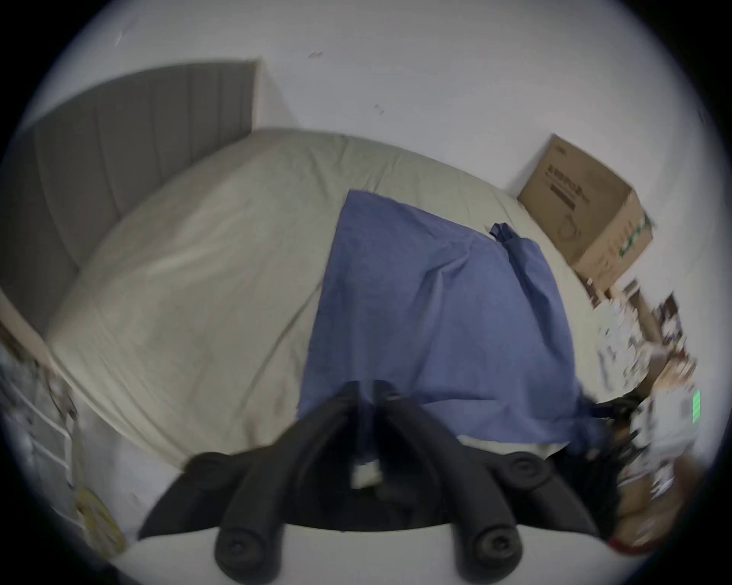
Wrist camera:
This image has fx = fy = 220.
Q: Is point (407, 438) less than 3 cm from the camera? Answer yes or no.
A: No
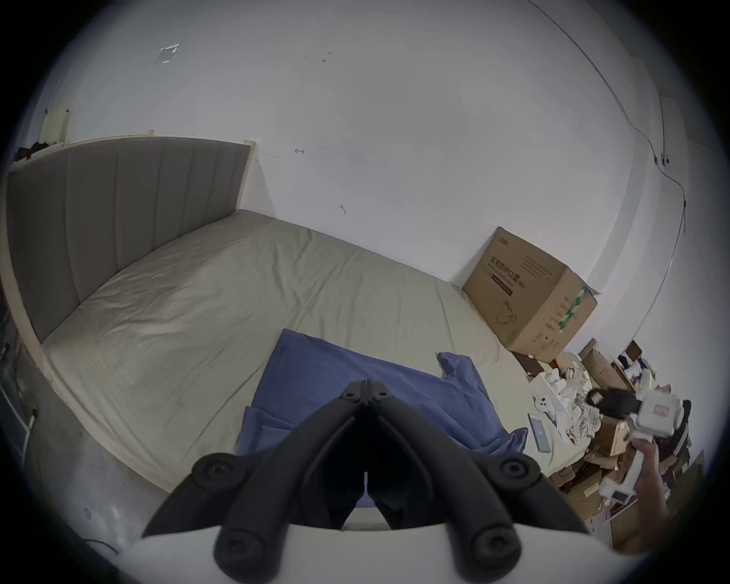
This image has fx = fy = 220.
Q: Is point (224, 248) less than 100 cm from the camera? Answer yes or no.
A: Yes
